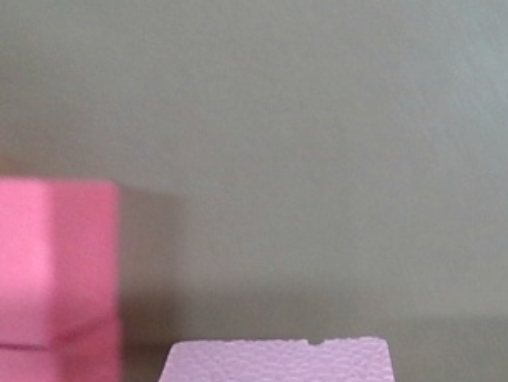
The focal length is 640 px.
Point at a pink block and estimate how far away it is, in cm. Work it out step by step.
Pixel: (7, 259)
Edge pixels: (6, 179), (6, 343)
Size in the image = 343 − 179 = 164 px
Actual size ≈ 5.8 cm
Distance = focal length × actual size ÷ size in the image = 640 × 5.8 ÷ 164 = 22.6 cm
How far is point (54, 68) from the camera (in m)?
0.278
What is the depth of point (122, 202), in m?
0.283
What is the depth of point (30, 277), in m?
0.224
